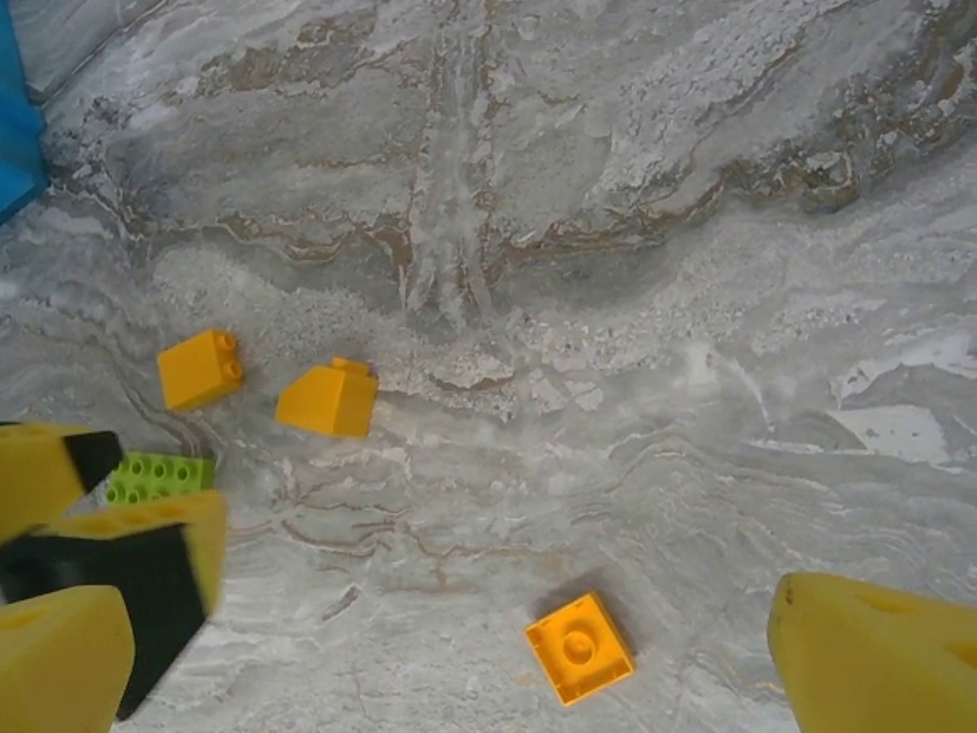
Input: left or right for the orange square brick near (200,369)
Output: I'm going with left.
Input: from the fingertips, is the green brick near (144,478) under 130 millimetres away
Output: No.
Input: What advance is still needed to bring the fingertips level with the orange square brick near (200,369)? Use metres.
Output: 0.234 metres in the pointing direction.
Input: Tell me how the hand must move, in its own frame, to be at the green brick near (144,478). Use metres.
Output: Measured from the fingertips in the end effector's frame, the green brick near (144,478) lies 0.159 metres left, 0.132 metres down and 0.219 metres forward.
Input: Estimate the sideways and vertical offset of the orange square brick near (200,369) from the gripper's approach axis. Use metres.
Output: The gripper should go 0.125 metres left and 0.075 metres down.
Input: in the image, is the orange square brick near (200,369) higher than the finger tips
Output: Yes.
